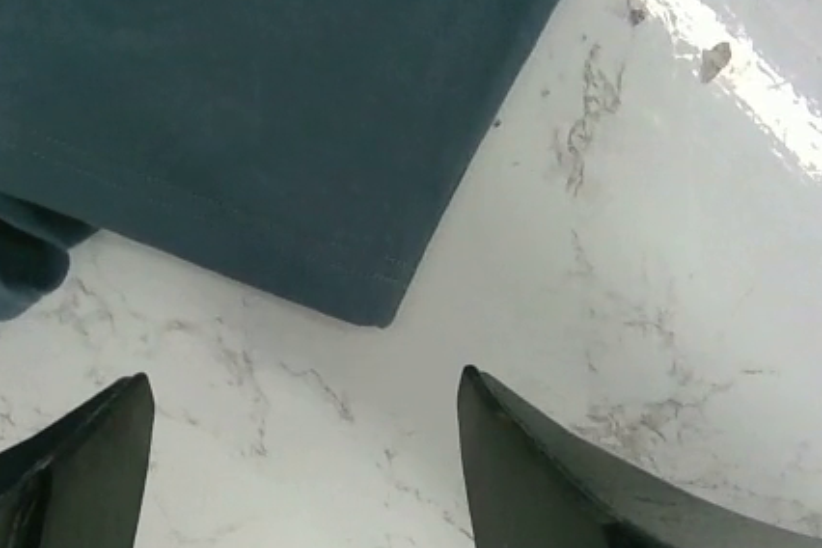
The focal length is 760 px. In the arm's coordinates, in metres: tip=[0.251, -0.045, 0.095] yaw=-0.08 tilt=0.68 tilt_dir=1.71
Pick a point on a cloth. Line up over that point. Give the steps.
Cloth: at (232, 49)
Going straight down, the gripper lands at: (351, 299)
Gap right in the image ~ -0.035 m
Gap up in the image ~ 0.072 m
Image right, in the arm's axes = (cos(yaw), sin(yaw)) = (cos(-0.08), sin(-0.08)) = (0.997, -0.080)
Image up, in the arm's axes = (-sin(yaw), cos(yaw)) = (0.080, 0.997)
Move = gap right * image right + gap up * image up = -0.035 * (0.997, -0.080) + 0.072 * (0.080, 0.997) = (-0.029, 0.075) m
Goal = tip + move = (0.251, -0.045) + (-0.029, 0.075) = (0.222, 0.030) m
Distance to move = sqrt((-0.029)**2 + 0.075**2) = 0.080 m
Lined up before moving (within 0.02 m)? 0.080 >= 0.02, so no
